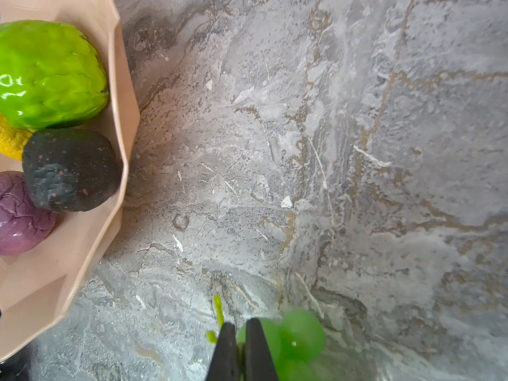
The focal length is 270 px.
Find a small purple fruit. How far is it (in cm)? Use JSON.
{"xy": [5, 225], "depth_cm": 18.8}
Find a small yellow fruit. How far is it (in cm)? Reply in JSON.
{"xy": [8, 137], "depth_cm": 19.9}
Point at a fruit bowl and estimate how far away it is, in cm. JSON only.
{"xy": [32, 282], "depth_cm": 20.4}
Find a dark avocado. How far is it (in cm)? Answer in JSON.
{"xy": [72, 169], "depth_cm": 16.1}
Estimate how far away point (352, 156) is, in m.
0.13
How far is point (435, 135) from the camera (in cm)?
11.1
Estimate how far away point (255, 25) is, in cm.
15.8
